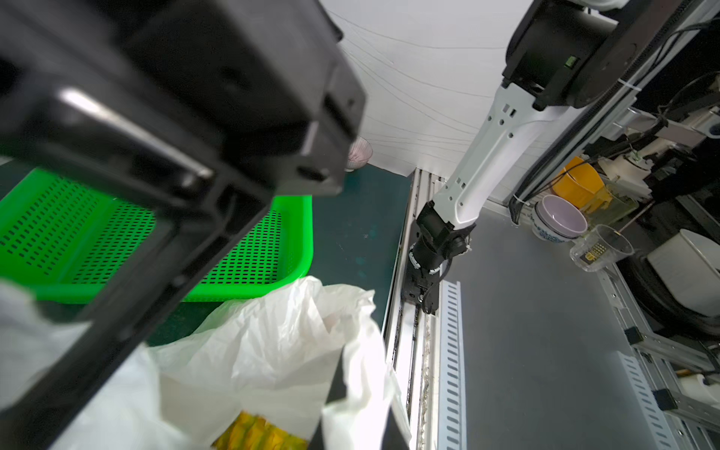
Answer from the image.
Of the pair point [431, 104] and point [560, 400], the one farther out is point [431, 104].
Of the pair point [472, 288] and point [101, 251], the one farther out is point [472, 288].
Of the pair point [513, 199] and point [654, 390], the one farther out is point [513, 199].
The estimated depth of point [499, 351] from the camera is 439 millimeters.
